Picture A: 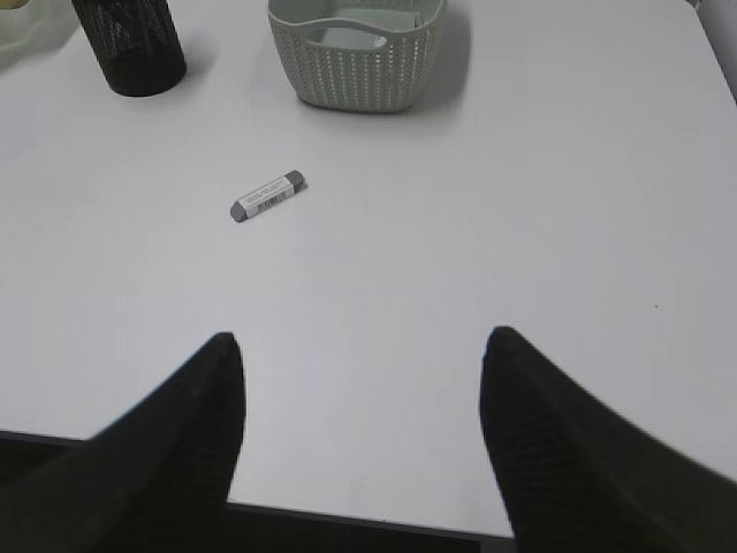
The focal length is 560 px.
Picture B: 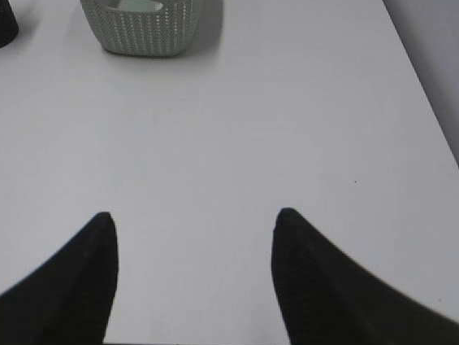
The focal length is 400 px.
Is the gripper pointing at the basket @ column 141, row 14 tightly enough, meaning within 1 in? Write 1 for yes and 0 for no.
0
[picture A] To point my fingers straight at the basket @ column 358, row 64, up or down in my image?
Up.
